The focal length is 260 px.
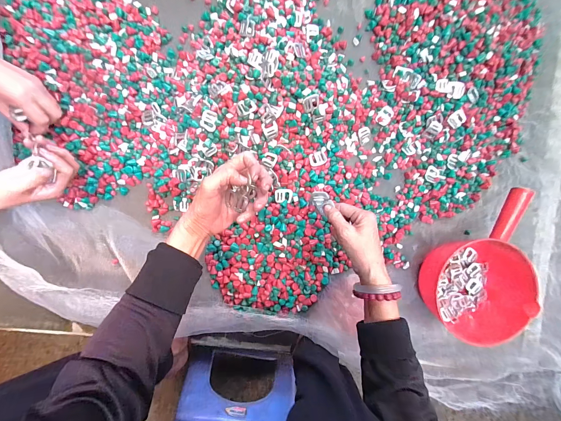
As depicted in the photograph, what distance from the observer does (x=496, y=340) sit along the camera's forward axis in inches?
18.87

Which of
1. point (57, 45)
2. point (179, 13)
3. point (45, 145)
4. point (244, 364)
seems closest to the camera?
point (45, 145)

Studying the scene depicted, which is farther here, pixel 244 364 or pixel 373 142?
pixel 244 364

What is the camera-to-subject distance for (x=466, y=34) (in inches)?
18.53

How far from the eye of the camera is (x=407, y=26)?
1.644 feet

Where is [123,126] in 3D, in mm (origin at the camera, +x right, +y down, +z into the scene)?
(-294, -157, 491)

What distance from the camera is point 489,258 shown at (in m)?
0.53

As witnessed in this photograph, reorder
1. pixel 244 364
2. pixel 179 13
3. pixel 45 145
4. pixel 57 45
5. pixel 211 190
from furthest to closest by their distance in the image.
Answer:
pixel 244 364, pixel 179 13, pixel 57 45, pixel 45 145, pixel 211 190

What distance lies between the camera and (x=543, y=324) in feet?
1.80

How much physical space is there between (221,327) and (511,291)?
21.17 inches

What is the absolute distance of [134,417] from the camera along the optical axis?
271 mm

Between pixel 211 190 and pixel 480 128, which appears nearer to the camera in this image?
pixel 211 190

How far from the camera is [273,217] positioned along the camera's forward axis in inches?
19.14

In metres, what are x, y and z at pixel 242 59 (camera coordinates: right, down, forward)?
(-0.067, -0.266, 0.462)

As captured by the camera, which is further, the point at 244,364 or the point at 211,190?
the point at 244,364

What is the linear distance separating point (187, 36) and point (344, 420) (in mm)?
635

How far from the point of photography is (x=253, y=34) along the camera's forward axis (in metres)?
0.47

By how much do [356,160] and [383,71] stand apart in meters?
0.18

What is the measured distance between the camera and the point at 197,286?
479 millimetres

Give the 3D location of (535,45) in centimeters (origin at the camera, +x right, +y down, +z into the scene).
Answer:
(50.3, -32.4, 51.5)

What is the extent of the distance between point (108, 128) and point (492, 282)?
0.80 metres

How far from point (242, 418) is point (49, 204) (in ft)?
1.75

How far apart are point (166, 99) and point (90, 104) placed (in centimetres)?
12.8
